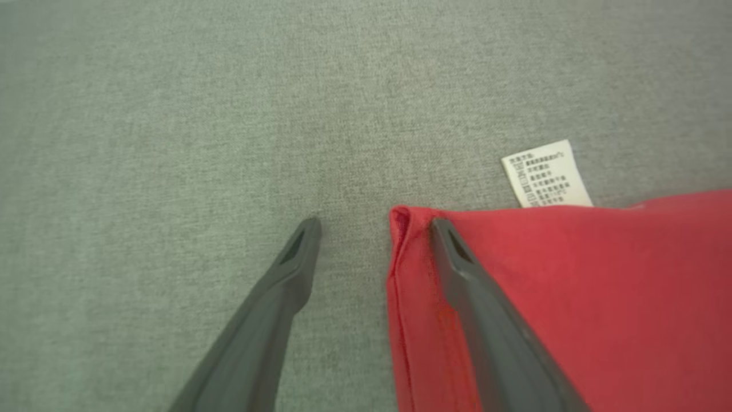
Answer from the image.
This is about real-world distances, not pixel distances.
distance from the spot at 403,150 to the spot at 265,186 is roughly 56 millimetres
The distance between the lens and the spot at 319,199 is 104 millimetres.
Relative to the camera, the spot at 265,186 sits at a depth of 106 millimetres.
The distance between the camera and the spot at 403,150 comes out to 110 millimetres.
Looking through the camera, the spot at 158,294 is about 97 millimetres away.
The distance from the camera to the spot at 154,42 is 133 millimetres.
The scene depth at the spot at 654,89 is 119 millimetres.
Along the camera's viewing axis, the spot at 516,83 is 119 millimetres out.
